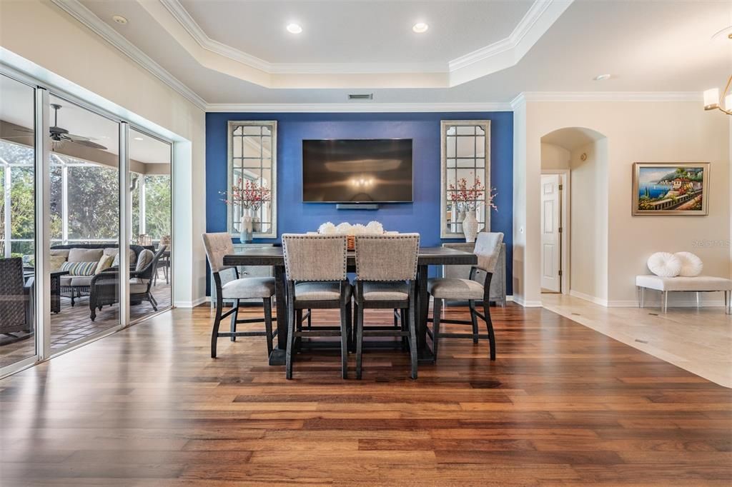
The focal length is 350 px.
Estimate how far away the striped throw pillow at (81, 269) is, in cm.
309.9
